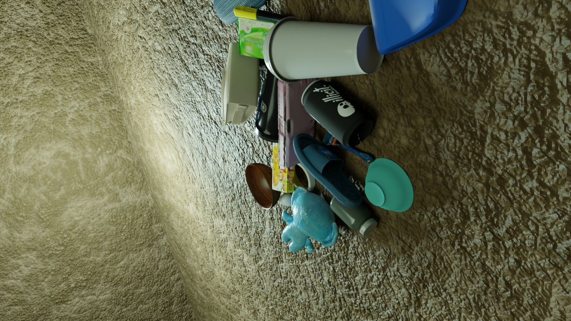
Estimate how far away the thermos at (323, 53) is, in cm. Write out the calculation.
Opposite edges: (263, 52), (375, 40)
Physical span across the line of sight ≈ 21.4 cm
Apparent span = √((375 − 263)² + (52 − 40)²) = 113 px
Focal length ≈ 410 px
Depth = focal length × physical span / apparent span = 410 × 21.4 / 113 = 77.6 cm
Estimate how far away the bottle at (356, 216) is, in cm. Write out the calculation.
Opposite edges: (333, 197), (370, 233)
Physical span across the line of sight ≈ 11.9 cm
Apparent span = √((370 − 333)² + (233 − 197)²) = 52 px
Depth = focal length × physical span / apparent span = 410 × 11.9 / 52 = 93.8 cm
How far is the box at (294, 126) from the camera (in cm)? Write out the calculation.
Opposite edges: (295, 81), (297, 164)
Physical span across the line of sight ≈ 19.2 cm
Apparent span = √((297 − 295)² + (164 − 81)²) = 83 px
Depth = focal length × physical span / apparent span = 410 × 19.2 / 83 = 94.8 cm
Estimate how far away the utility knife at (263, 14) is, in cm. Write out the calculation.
Opposite edges: (233, 9), (285, 17)
Physical span across the line of sight ≈ 11.7 cm
Apparent span = √((285 − 233)² + (17 − 9)²) = 53 px
Depth = focal length × physical span / apparent span = 410 × 11.7 / 53 = 90.5 cm
